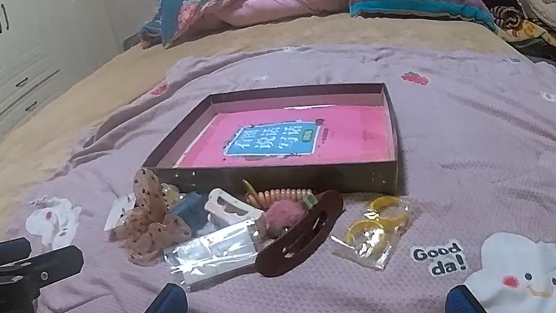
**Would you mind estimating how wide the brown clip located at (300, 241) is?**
Somewhere near 3.1 cm.

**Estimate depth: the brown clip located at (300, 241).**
It's about 28.1 cm away.

